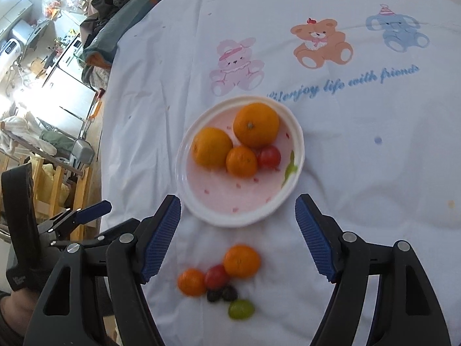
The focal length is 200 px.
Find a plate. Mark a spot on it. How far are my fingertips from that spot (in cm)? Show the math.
Where the fingertips would meet: at (239, 201), depth ≈ 12.9 cm
Plate: at (221, 199), depth ≈ 28.1 cm
Forward = object depth − fingertip depth = 28.1 − 12.9 = 15.2 cm
Right of the fingertips ≈ -2.5 cm
Down from the fingertips ≈ 4.0 cm
Total distance = √(forward² + right² + down²) = √(15.2² + (-2.5)² + 4.0²) = 15.9 cm
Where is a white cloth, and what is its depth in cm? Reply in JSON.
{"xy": [406, 145], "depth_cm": 18.2}
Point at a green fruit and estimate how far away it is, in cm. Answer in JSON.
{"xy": [241, 309], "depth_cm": 17.7}
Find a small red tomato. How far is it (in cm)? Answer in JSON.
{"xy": [215, 280], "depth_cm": 20.8}
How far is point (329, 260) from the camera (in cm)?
6.6
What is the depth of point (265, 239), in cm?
22.8
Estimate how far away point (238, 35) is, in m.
0.400
